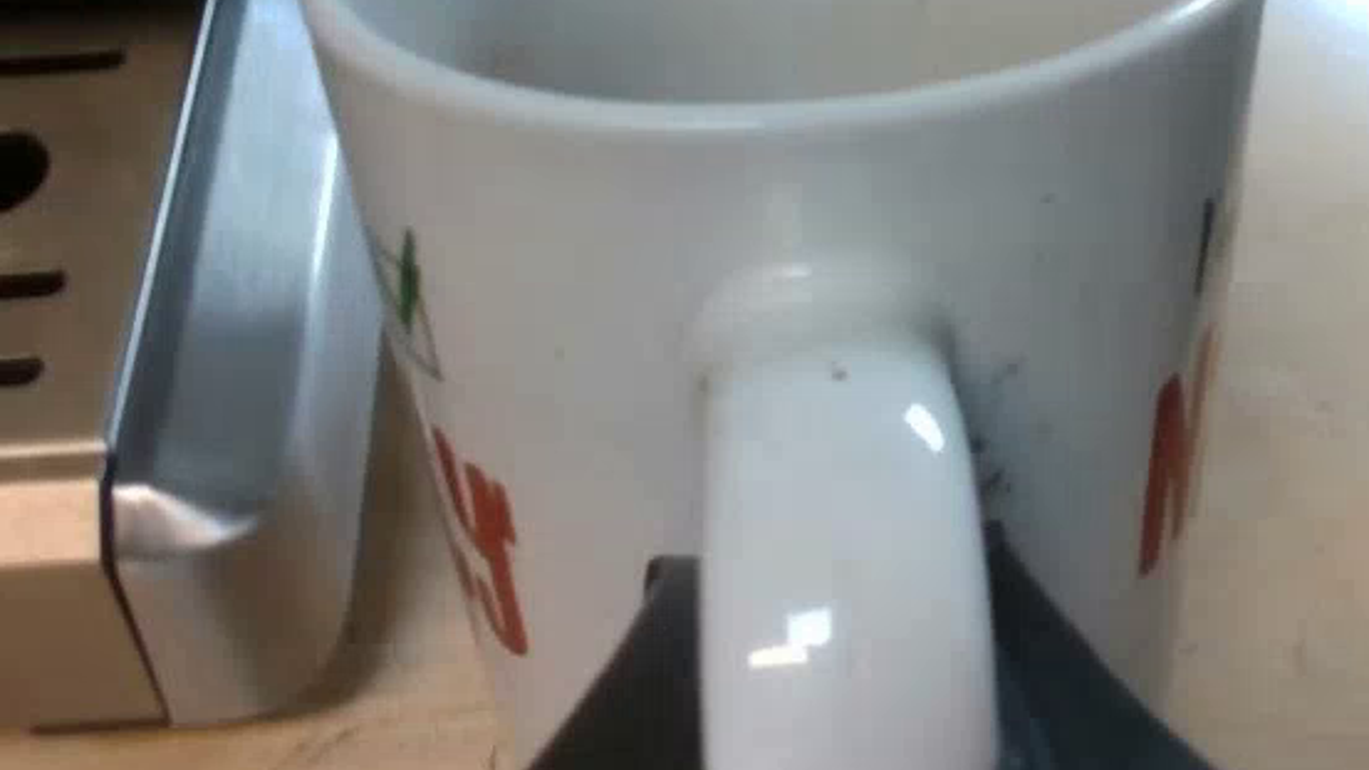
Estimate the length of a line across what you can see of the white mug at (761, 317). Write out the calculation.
Real span ≈ 7.8 cm
Opposite edges: (388, 308), (1210, 328)
Span in the image = √((1210 - 388)² + (328 - 308)²) = 822 px
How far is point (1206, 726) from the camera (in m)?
0.251
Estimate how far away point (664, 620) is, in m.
0.091
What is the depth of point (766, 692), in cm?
8.4
